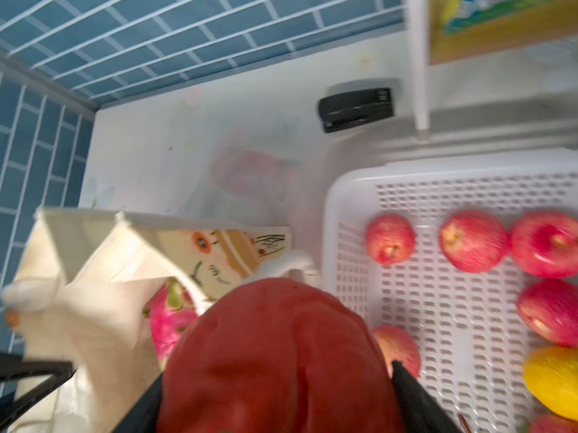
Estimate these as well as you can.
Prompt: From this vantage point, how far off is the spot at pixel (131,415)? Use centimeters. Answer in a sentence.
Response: From where the picture was taken, the spot at pixel (131,415) is about 7.2 cm away.

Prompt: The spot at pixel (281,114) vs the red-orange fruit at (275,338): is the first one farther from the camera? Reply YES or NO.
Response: YES

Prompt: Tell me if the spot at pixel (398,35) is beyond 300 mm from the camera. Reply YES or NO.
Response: YES

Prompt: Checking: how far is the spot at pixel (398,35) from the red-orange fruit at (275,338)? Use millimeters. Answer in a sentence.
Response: Measured in 3D, the distance from the spot at pixel (398,35) to the red-orange fruit at (275,338) is 493 mm.

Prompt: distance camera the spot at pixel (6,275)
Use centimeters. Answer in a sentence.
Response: The spot at pixel (6,275) appears at a camera distance of 60.1 cm.

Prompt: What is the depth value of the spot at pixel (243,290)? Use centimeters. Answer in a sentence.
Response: In camera coordinates, the spot at pixel (243,290) has a depth of 8.8 cm.

